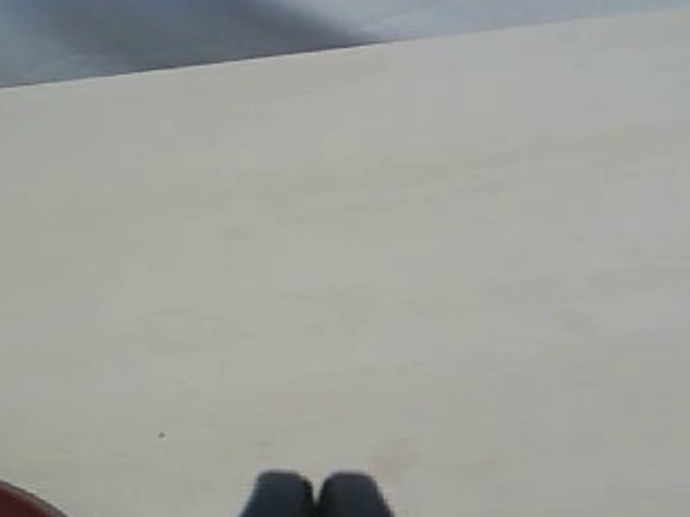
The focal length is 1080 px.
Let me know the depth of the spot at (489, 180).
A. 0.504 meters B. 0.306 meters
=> A. 0.504 meters
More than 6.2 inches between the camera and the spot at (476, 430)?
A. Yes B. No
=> A. Yes
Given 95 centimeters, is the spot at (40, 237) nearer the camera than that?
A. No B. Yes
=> B. Yes
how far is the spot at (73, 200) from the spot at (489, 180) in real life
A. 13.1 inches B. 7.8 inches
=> B. 7.8 inches
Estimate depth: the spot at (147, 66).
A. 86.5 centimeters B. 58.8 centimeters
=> A. 86.5 centimeters
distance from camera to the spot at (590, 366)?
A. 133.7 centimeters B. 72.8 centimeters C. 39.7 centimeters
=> C. 39.7 centimeters
